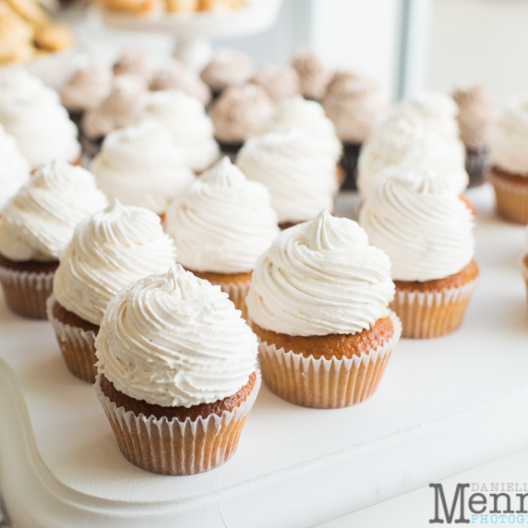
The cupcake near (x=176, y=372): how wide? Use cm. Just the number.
7.0
